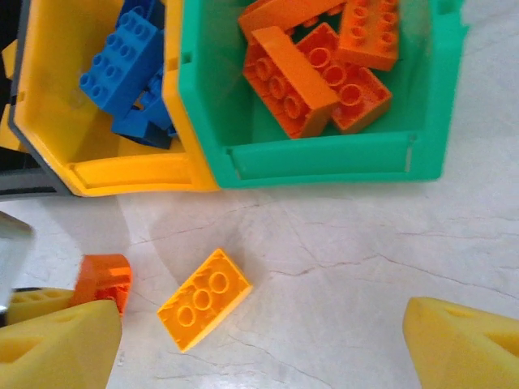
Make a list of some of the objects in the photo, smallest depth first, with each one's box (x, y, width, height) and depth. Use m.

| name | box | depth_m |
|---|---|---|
| orange toy brick | [243, 27, 96, 112] | 0.173 |
| green plastic bin | [179, 0, 288, 188] | 0.173 |
| orange toy brick | [297, 24, 95, 110] | 0.175 |
| orange toy brick | [338, 0, 61, 71] | 0.175 |
| yellow toy brick | [157, 249, 95, 104] | 0.201 |
| blue toy brick | [79, 11, 85, 107] | 0.203 |
| blue toy brick | [139, 66, 33, 64] | 0.208 |
| blue toy brick | [111, 109, 60, 40] | 0.220 |
| yellow plastic bin | [14, 0, 204, 196] | 0.224 |

